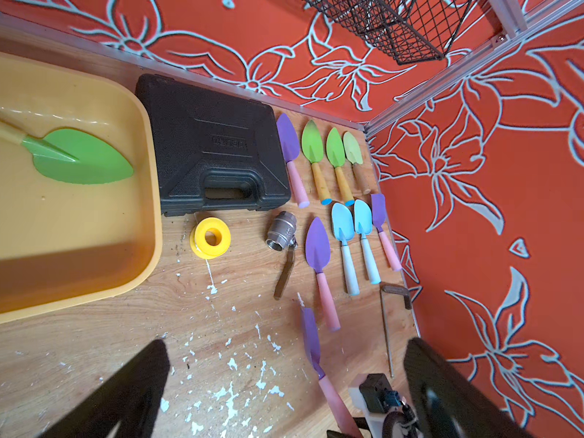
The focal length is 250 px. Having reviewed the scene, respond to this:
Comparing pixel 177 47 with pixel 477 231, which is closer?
pixel 177 47

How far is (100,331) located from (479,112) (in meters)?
0.865

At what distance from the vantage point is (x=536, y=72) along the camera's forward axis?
1.782 ft

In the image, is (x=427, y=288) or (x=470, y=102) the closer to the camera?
(x=470, y=102)

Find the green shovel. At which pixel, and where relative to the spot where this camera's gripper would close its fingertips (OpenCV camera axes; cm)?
[81, 157], offset (-27.3, -12.3, 21.4)

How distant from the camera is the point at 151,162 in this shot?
0.987 feet

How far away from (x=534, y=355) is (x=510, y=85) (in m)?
0.580

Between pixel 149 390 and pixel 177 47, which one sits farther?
pixel 177 47

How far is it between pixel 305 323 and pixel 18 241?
41.0 centimetres

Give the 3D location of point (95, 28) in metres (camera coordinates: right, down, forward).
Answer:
(-0.304, -0.275, 0.361)

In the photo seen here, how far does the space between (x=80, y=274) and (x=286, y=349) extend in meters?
0.320

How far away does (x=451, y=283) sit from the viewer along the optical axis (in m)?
0.699

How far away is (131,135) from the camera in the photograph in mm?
330

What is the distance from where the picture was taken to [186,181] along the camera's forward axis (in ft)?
1.079

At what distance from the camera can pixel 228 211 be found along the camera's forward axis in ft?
1.410

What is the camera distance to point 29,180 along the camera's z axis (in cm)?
27.6

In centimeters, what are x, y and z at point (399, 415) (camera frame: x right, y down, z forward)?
(13.4, 23.1, 31.8)

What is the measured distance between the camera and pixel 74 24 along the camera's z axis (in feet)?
1.143

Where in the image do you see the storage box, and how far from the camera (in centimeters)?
(154, 212), 29.0 centimeters
